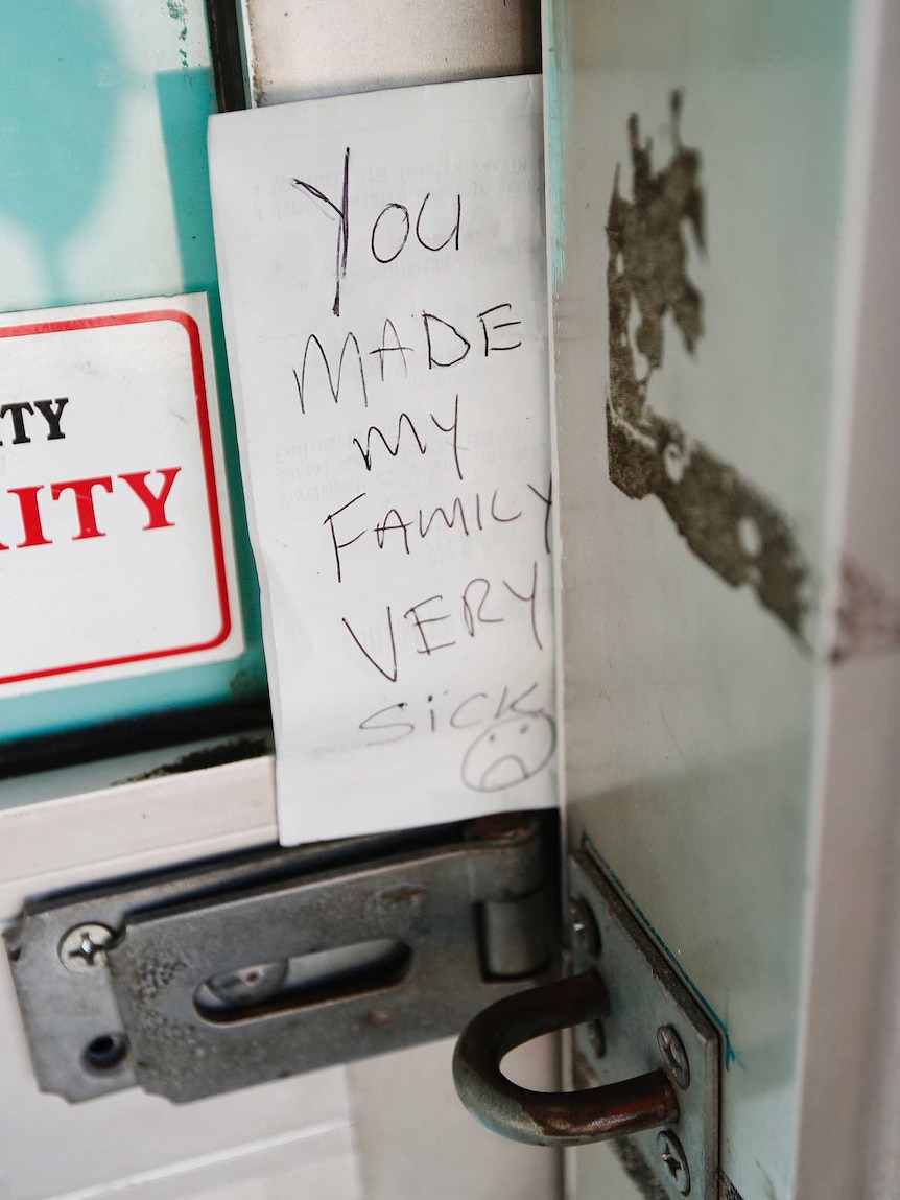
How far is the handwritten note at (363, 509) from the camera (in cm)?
35.0
